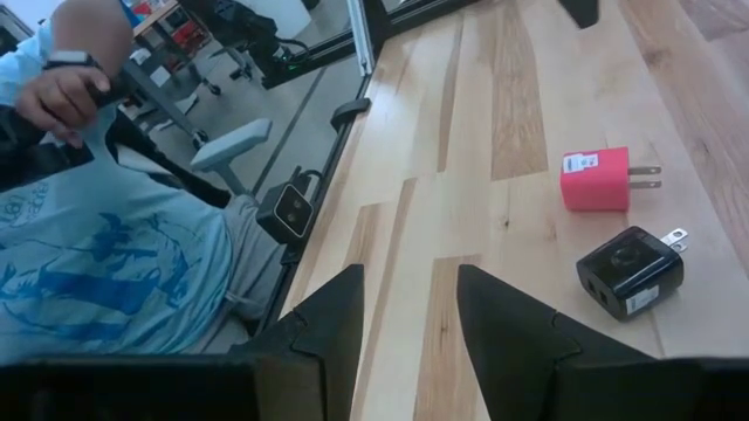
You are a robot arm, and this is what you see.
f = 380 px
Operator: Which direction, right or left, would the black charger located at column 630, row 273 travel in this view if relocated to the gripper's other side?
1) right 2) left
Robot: 2) left
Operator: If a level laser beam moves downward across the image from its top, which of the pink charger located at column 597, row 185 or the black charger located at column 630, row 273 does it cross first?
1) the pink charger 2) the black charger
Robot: 1) the pink charger
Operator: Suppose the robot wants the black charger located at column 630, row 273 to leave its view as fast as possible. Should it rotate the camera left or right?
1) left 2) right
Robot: 1) left
